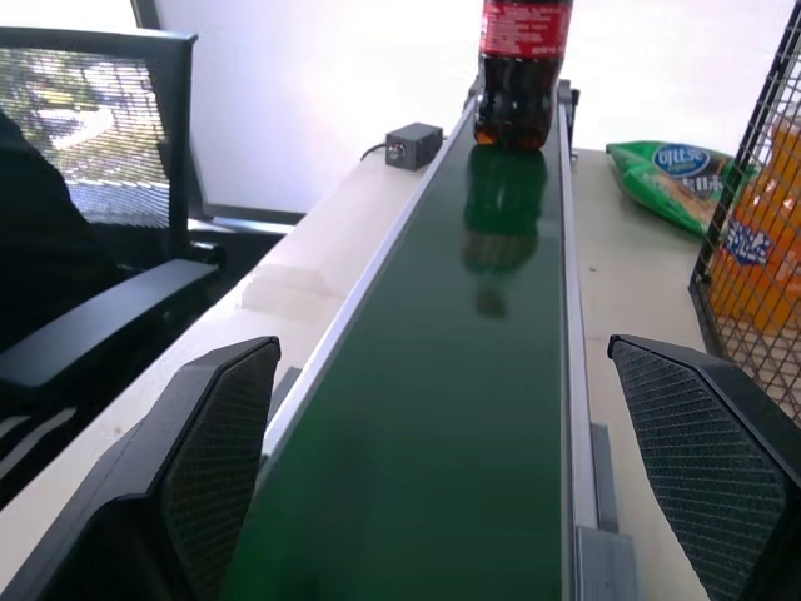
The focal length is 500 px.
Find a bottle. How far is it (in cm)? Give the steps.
Pixel: (520, 75)
Endpoints: (481, 70), (557, 76)
Size in pixels = √((557 - 481)² + (76 - 70)²) = 76 px
Physical size ≈ 5.3 cm
Depth = focal length · physical size / size in pixels = 500 · 5.3 / 76 = 34.9 cm
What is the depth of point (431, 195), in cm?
29.1
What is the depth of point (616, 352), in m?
0.10
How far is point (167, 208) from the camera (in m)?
0.70
